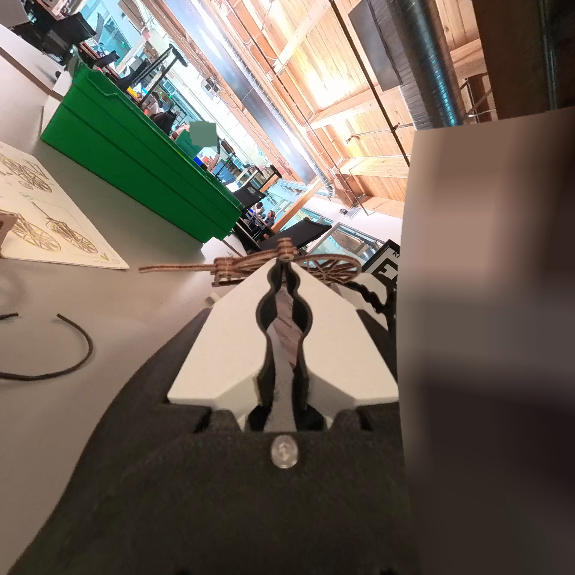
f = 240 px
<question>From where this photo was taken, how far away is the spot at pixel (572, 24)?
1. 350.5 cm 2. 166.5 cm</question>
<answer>2</answer>
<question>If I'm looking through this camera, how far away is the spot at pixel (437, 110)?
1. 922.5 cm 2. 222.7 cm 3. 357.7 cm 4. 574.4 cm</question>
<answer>2</answer>
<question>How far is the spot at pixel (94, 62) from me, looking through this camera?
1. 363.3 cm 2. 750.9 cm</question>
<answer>1</answer>
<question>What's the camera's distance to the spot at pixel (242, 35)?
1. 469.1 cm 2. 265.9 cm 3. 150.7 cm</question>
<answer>1</answer>
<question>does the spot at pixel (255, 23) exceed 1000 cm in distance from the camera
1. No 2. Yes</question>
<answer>1</answer>
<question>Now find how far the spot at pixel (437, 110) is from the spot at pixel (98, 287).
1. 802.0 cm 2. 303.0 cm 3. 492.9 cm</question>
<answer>2</answer>
